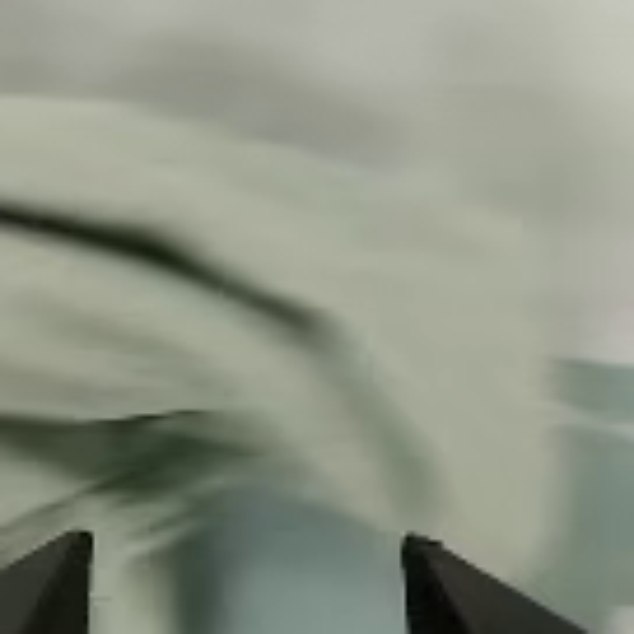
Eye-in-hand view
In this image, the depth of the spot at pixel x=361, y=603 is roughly 14 inches.
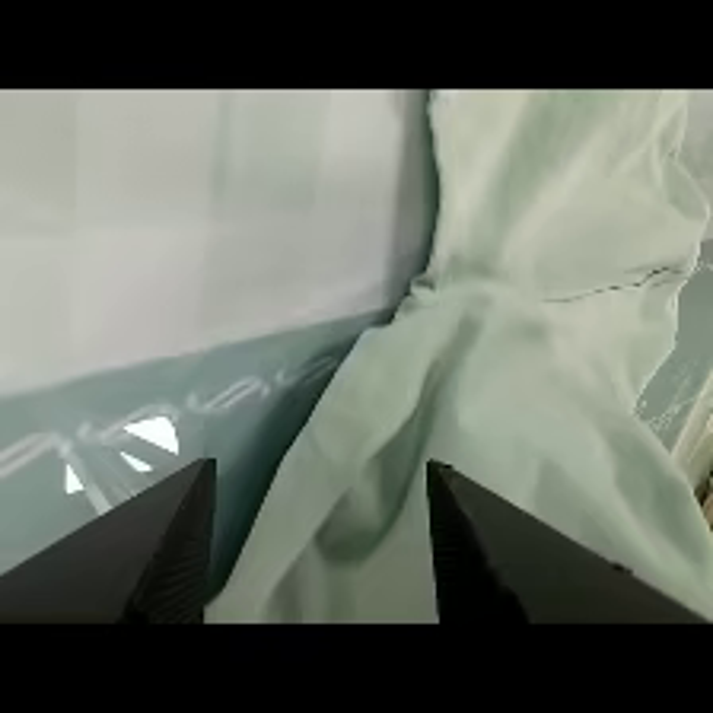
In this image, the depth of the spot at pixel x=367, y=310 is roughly 11 inches.
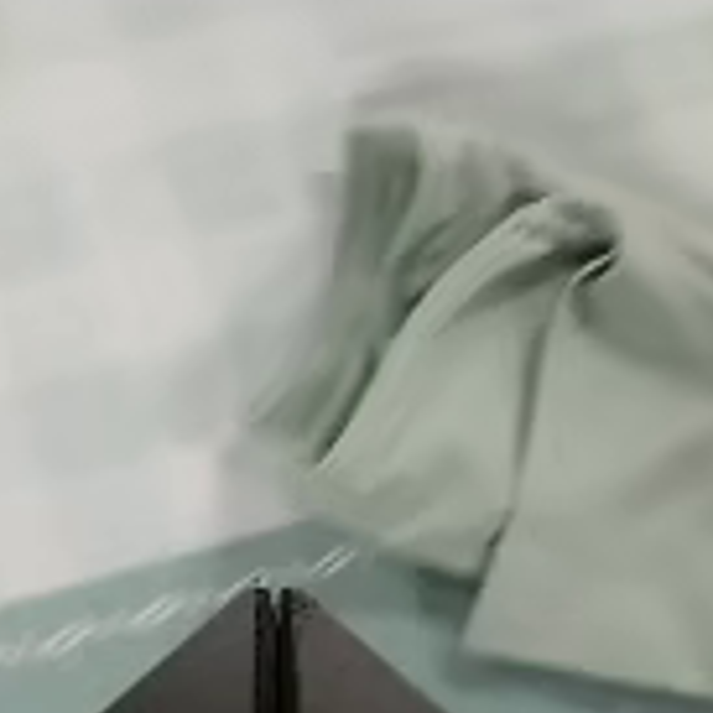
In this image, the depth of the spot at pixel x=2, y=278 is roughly 18 inches.
